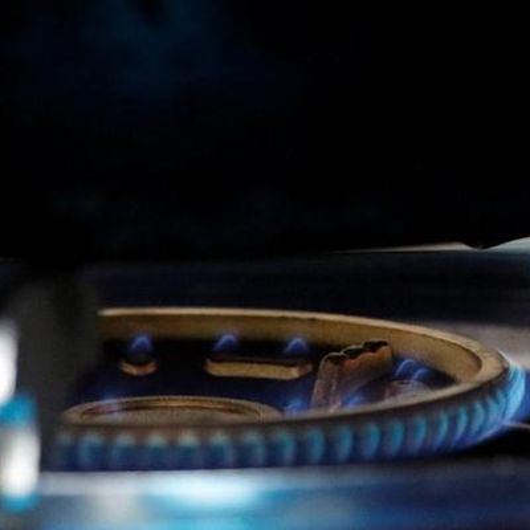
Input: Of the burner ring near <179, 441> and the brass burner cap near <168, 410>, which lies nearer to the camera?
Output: the burner ring
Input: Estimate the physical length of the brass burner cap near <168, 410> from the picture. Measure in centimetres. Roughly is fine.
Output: 4 cm
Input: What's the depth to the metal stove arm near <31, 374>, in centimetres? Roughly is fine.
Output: 28 cm
